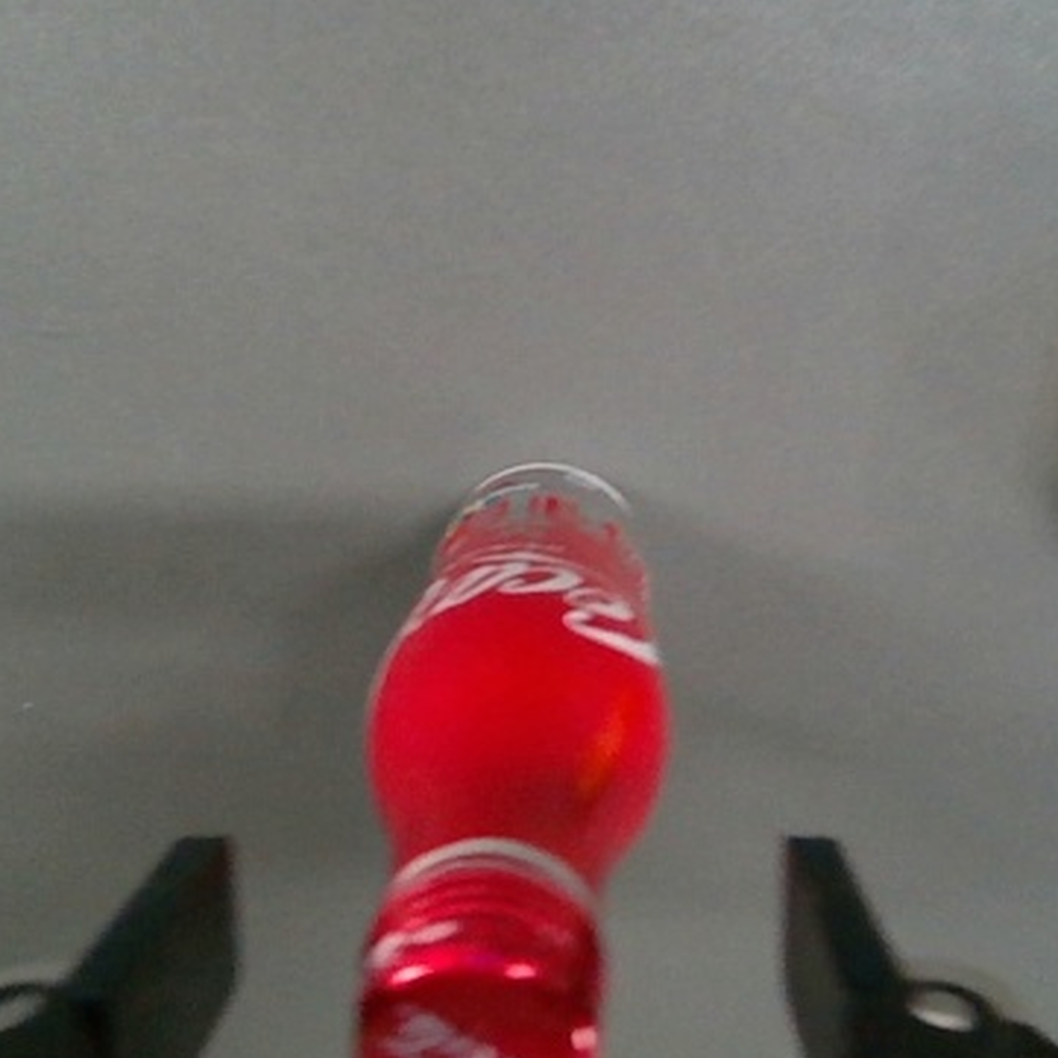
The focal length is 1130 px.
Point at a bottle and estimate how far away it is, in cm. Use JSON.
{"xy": [517, 751], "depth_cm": 15.0}
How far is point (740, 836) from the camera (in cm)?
31.8
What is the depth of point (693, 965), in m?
0.327
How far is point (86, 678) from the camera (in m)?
0.305
